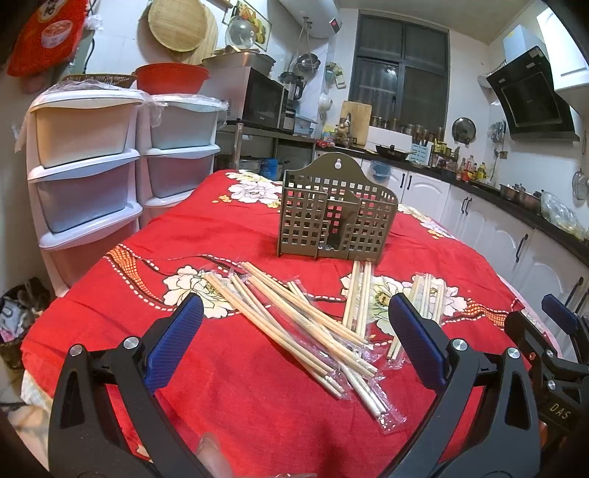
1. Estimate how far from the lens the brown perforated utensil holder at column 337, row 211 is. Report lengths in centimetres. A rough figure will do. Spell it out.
Thirty-two centimetres
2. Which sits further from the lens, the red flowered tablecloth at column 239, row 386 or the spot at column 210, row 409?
The red flowered tablecloth at column 239, row 386
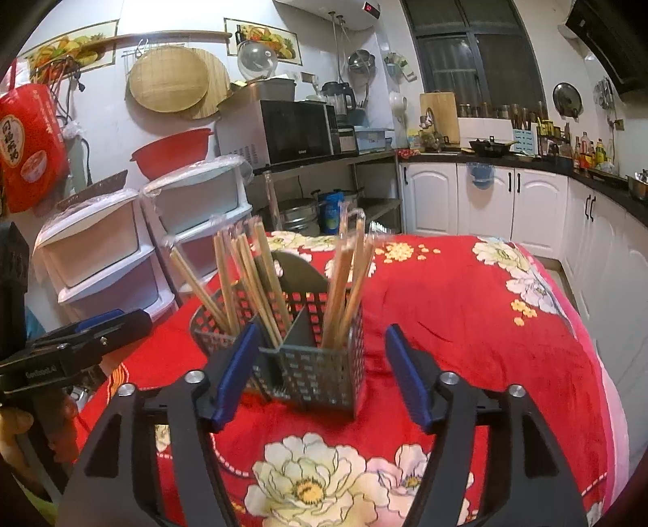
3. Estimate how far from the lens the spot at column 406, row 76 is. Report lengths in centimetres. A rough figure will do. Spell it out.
One hundred sixty-four centimetres
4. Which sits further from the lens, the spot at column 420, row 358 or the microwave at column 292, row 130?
The microwave at column 292, row 130
